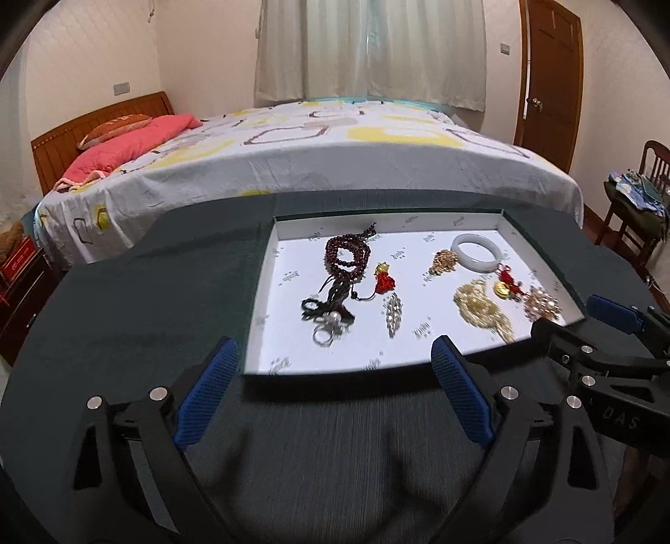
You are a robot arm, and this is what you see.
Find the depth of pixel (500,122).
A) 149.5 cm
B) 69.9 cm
A
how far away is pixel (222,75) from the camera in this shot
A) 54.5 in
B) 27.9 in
A
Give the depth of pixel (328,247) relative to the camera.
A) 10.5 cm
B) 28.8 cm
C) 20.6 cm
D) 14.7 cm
B
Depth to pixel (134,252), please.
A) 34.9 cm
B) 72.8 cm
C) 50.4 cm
A
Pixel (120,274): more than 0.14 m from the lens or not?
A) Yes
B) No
A
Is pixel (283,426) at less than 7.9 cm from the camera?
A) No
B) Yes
A
